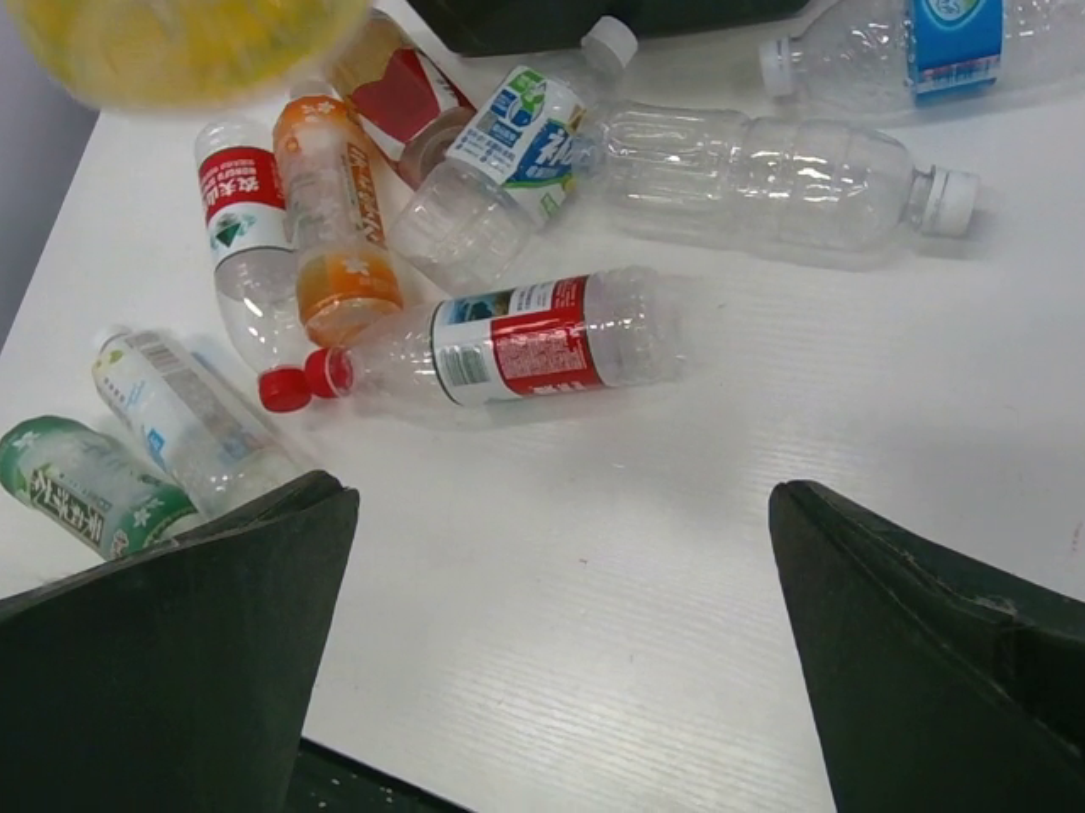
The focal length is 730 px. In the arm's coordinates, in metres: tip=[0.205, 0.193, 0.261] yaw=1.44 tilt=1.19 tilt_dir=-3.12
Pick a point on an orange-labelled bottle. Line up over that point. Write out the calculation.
Orange-labelled bottle: at (350, 292)
Spot straight below the gripper: (733, 571)
Error right in the image ≈ -0.211 m
Error up in the image ≈ 0.164 m
Image right, in the arm's axes = (cos(yaw), sin(yaw)) = (cos(1.44), sin(1.44)) = (0.130, 0.991)
Image up, in the arm's axes = (-sin(yaw), cos(yaw)) = (-0.991, 0.130)
Move = error right × image right + error up × image up = -0.211 × (0.130, 0.991) + 0.164 × (-0.991, 0.130) = (-0.190, -0.188) m
Goal = tip + move = (0.205, 0.193) + (-0.190, -0.188) = (0.015, 0.005) m
Length of the move = √((-0.190)² + (-0.188)²) = 0.267 m
Lined up to begin with (within 0.02 m)? 0.267 ≥ 0.02, so no
